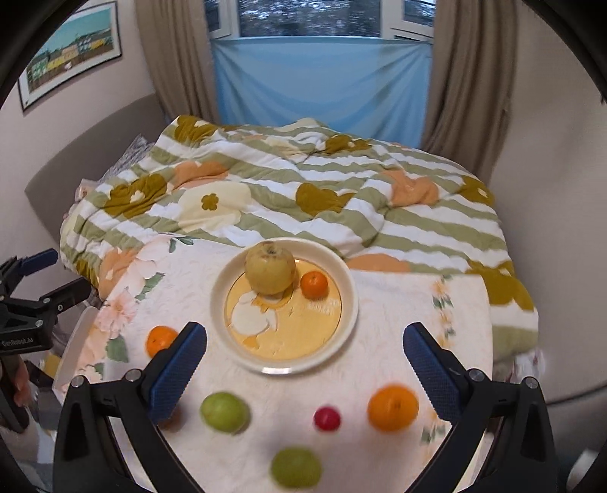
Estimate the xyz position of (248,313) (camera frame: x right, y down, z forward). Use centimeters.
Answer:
(-7.8, 7.6, 31.4)

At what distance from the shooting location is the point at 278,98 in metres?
1.224

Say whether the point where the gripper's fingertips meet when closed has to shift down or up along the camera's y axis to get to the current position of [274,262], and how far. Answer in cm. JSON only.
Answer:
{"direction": "up", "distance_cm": 3.2}

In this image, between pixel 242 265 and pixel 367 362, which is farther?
pixel 242 265

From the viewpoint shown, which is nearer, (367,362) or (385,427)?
(385,427)

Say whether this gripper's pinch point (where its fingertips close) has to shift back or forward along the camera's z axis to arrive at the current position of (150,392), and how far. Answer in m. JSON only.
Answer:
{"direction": "back", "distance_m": 0.075}

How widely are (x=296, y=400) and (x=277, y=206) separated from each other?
60.7 cm

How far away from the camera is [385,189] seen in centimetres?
71.5

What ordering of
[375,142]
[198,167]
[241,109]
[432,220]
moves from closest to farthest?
[432,220] → [198,167] → [375,142] → [241,109]

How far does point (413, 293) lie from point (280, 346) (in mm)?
215

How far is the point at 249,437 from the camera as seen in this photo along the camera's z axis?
0.212 metres

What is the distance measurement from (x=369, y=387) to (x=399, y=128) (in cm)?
143.7

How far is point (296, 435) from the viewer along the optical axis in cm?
21.5

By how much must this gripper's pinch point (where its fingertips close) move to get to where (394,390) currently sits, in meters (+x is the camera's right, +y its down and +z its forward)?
(0.096, 0.105, 0.079)

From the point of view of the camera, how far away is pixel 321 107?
4.005ft

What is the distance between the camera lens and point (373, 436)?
20.7 cm

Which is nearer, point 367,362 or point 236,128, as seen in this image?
point 367,362

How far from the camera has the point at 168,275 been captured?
366 millimetres

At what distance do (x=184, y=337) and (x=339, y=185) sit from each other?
806 millimetres

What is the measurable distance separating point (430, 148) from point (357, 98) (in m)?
0.522

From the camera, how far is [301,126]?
1.103 metres

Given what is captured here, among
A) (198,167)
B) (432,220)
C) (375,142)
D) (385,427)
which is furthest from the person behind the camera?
(375,142)

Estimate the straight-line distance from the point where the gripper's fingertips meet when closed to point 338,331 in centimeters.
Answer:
16.5

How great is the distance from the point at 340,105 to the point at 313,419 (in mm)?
1484

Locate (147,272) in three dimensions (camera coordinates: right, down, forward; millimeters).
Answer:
(-300, 25, 371)

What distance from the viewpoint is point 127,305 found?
1.066 ft

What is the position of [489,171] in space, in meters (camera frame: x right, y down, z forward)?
(1.030, -0.488, 0.917)
